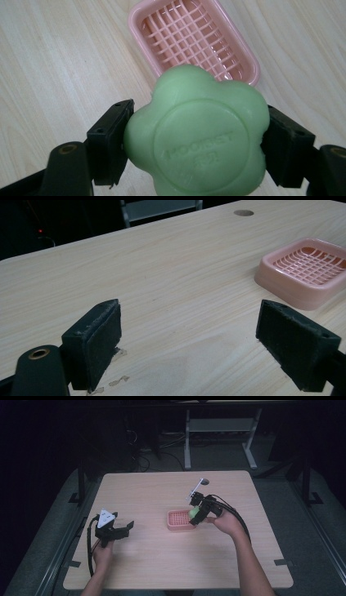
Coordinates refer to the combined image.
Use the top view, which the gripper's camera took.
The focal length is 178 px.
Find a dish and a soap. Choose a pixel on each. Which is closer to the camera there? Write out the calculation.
Dish: pixel (196, 37), depth ≈ 18.0 cm
Soap: pixel (198, 135), depth ≈ 6.5 cm
Compare the depths: 6.5 < 18.0
Closer to the camera: soap
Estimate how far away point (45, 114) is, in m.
0.188
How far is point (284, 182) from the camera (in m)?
0.068
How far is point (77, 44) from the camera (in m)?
0.195
